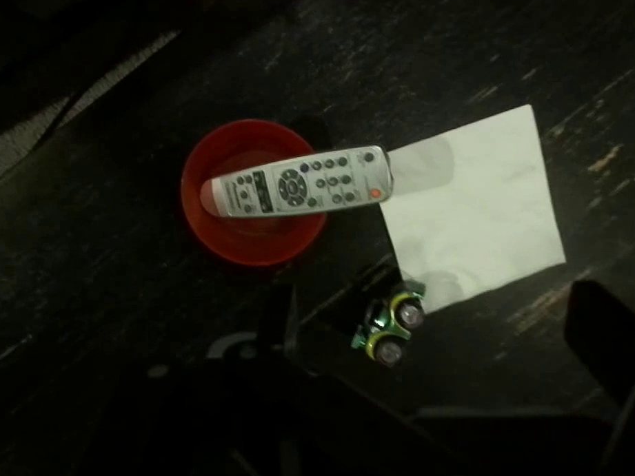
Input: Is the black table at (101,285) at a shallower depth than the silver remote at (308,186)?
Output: No
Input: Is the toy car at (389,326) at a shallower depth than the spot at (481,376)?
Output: Yes
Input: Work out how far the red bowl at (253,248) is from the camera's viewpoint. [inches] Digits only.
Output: 17.6
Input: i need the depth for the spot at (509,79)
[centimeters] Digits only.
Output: 46.7
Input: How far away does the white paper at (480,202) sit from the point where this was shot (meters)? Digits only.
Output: 0.490
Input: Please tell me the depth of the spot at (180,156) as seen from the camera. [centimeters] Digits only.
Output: 45.1
